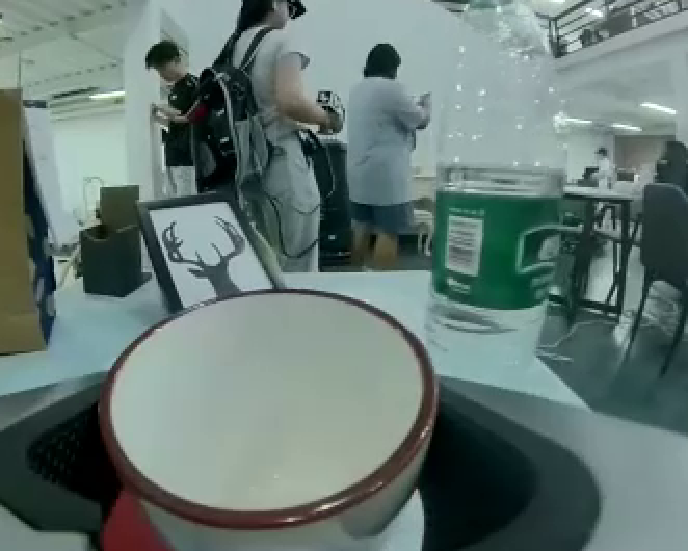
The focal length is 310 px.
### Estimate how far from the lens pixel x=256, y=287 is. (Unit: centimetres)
37.9 centimetres

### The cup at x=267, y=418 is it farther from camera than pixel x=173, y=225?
no

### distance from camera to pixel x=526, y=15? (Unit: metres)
0.152 metres

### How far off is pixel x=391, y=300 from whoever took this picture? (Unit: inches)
16.4 inches

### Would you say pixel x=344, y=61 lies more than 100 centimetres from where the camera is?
yes

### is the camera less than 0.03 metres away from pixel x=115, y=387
no

